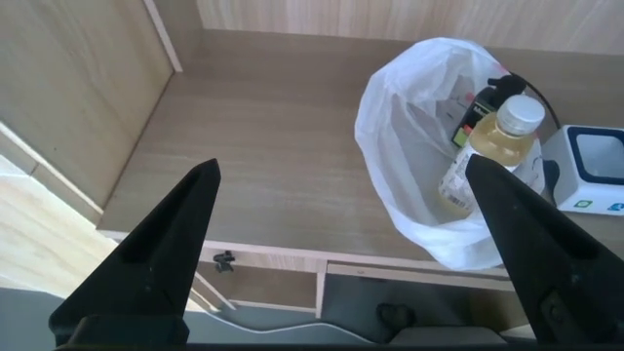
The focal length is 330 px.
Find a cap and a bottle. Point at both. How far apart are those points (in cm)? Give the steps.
Cap: pixel (521, 112), depth ≈ 32.0 cm
Bottle: pixel (501, 137), depth ≈ 34.2 cm
Gap in the image plane ≈ 2.3 cm
Depth gap = 34.2 − 32.0 = 2.2 cm
Distance = √(gap in the image plane² + depth gap²) = √(2.3² + 2.2²) = 3.2 cm
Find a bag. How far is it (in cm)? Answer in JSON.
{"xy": [421, 91], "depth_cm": 54.6}
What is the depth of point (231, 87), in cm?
58.7
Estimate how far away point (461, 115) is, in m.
0.551
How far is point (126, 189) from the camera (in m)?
0.468
